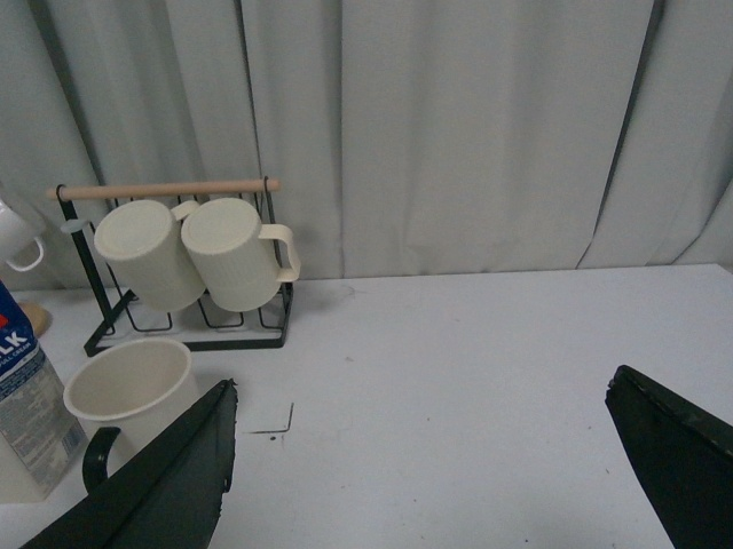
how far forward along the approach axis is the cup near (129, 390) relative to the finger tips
0.227 metres
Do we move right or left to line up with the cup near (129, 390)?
Left
